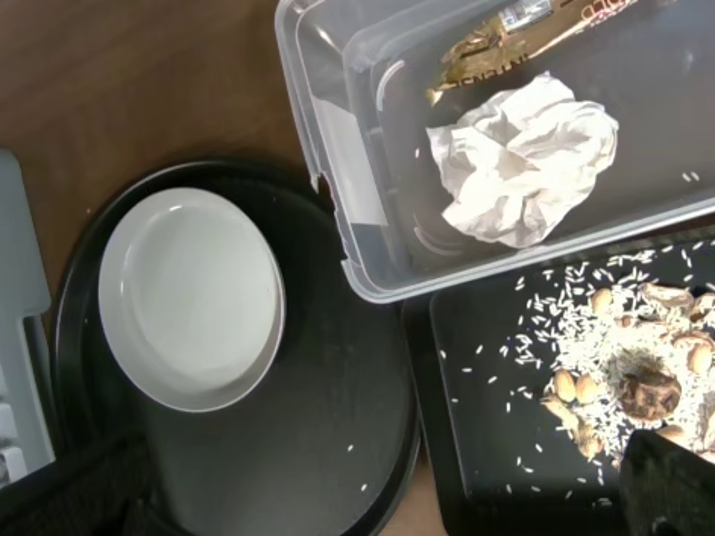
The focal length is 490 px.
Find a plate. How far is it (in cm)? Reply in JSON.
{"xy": [192, 286], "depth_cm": 42.9}
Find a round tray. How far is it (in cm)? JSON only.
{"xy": [286, 468], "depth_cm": 41.0}
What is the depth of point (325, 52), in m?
0.323
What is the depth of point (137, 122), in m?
0.445
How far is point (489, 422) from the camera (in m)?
0.354
